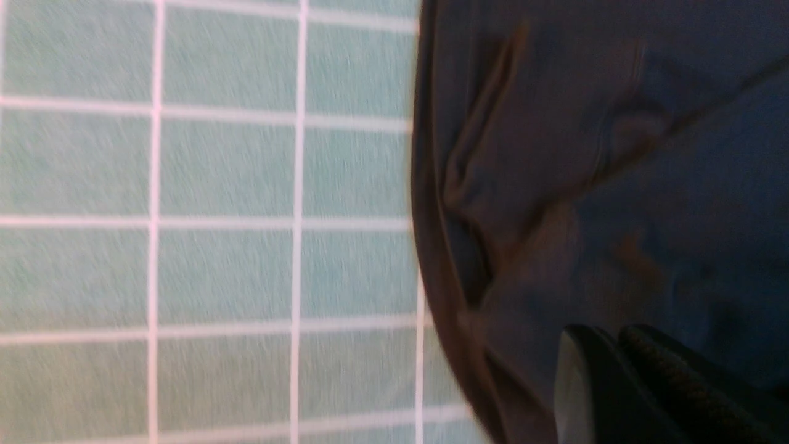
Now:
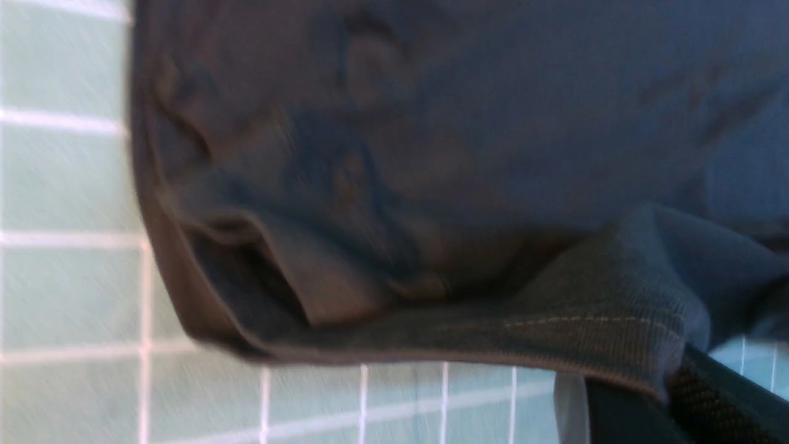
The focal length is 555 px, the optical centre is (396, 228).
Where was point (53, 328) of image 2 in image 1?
[342, 400]
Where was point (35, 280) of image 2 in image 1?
[327, 356]
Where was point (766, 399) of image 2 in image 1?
on the gripper
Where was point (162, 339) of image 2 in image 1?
[431, 407]
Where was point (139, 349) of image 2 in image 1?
[413, 419]
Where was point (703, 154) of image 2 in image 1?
out of view
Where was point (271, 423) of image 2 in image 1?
out of view
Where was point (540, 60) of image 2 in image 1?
out of view
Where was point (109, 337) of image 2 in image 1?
[387, 407]
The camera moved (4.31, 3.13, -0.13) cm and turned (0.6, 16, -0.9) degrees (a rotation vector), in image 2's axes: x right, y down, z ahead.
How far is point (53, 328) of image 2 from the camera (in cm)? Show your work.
In image 1: (342, 400)
Lens distortion: small
Corrected for the turn = (342, 400) rotated by (-0.6, -16, 0.9) degrees = (173, 417)
Shift in x = 173 - 53 = 120 px
Pixels from centre = 173 - 396 = -223 px
Depth = (focal length * move right - pixels from centre * move ahead) / shift = (555 * 4.31 - (-223) * (-0.13)) / 120 = (2392.05 - 28.99) / 120 = 2363.06 / 120 = 19.7 cm
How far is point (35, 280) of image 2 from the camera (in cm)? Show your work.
In image 1: (327, 356)
Lens distortion: small
Corrected for the turn = (327, 356) rotated by (-0.6, -16, 0.9) degrees = (157, 370)
Shift in x = 157 - 35 = 122 px
Pixels from centre = 157 - 396 = -239 px
Depth = (focal length * move right - pixels from centre * move ahead) / shift = (555 * 4.31 - (-239) * (-0.13)) / 122 = (2392.05 - 31.07) / 122 = 2360.98 / 122 = 19.4 cm
